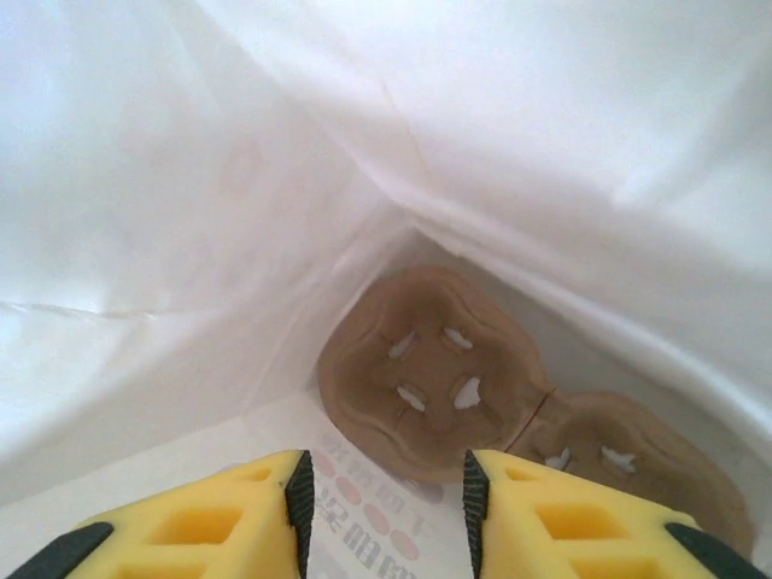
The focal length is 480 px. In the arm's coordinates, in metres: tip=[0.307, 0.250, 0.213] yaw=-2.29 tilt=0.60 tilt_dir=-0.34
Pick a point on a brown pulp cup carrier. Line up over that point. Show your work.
Brown pulp cup carrier: pixel (480, 397)
Going straight down, the gripper lands at: (465, 386)
Offset right in the picture ≈ 0.009 m
Offset up in the picture ≈ -0.007 m
Picture right, in the arm's axes = (cos(yaw), sin(yaw)) = (cos(-2.29), sin(-2.29)) = (-0.659, -0.752)
Picture up, in the arm's axes = (-sin(yaw), cos(yaw)) = (0.752, -0.659)
Move = offset right × picture right + offset up × picture up = 0.009 × (-0.659, -0.752) + (-0.007) × (0.752, -0.659) = (-0.011, -0.002) m
New position = tip + move = (0.307, 0.250) + (-0.011, -0.002) = (0.296, 0.248) m
Length of the move = √((-0.011)² + (-0.002)²) = 0.011 m
Lined up to begin with (within 0.02 m)? 0.011 < 0.02, so yes
